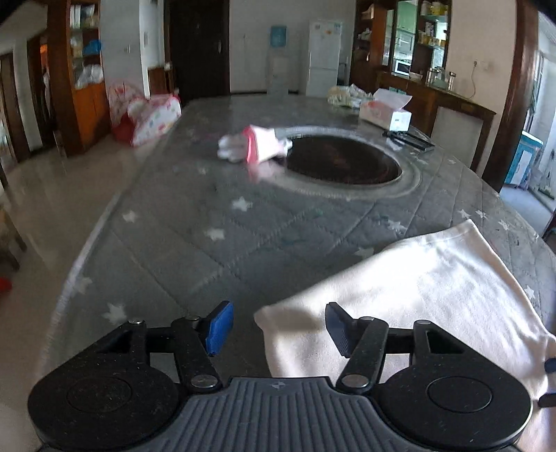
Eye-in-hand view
A string stretched from point (67, 179) to point (143, 364) would measure 279.2 cm.
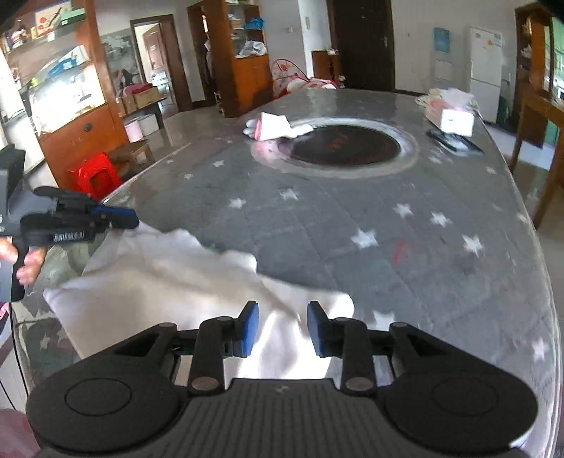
A string stretched from point (181, 124) to point (148, 72) would measure 151.6 cm.
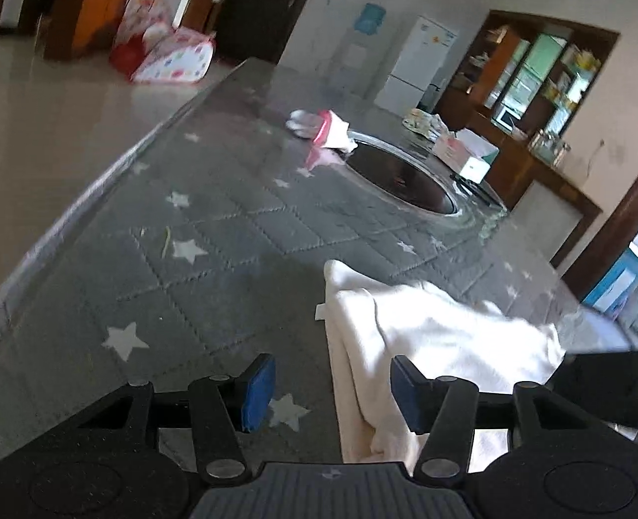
A string stretched from point (475, 307) to point (589, 129) would measure 264.9 cm.
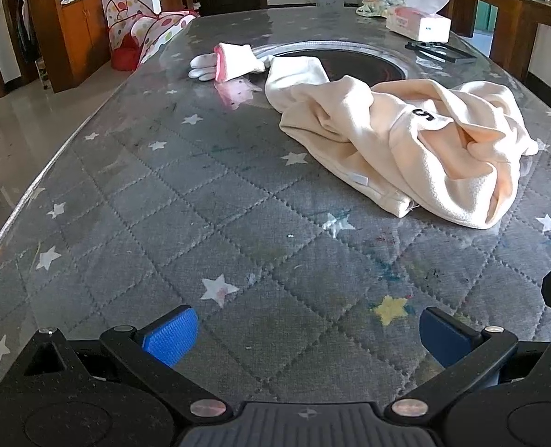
A string stretched from point (31, 110) to point (426, 361) would measure 355.3 cm.
